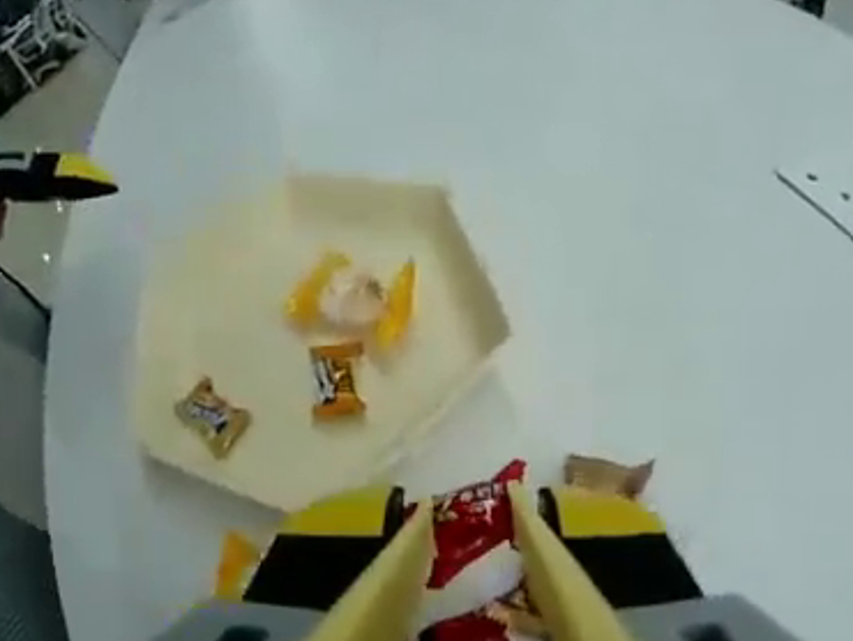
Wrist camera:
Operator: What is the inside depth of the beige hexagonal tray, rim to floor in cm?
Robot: About 2.6 centimeters
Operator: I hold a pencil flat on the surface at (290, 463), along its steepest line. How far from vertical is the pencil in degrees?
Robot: About 88 degrees
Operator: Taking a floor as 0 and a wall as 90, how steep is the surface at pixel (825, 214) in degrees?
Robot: About 0 degrees
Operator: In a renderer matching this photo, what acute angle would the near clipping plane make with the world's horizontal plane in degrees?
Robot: About 36 degrees
